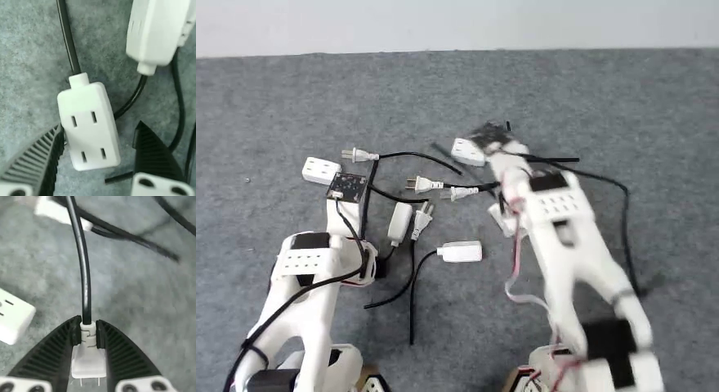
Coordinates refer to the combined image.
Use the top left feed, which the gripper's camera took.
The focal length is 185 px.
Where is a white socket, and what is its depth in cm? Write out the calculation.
Pixel: (87, 135)
Endpoints: (75, 75), (100, 168)
Size in the image = √((100 - 75)² + (168 - 75)²) = 96 px
Actual size ≈ 5.2 cm
Depth = focal length × actual size / size in the image = 185 × 5.2 / 96 = 10.0 cm
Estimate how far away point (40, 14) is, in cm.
10.2
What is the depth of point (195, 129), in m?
0.12
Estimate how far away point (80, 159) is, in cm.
10.3
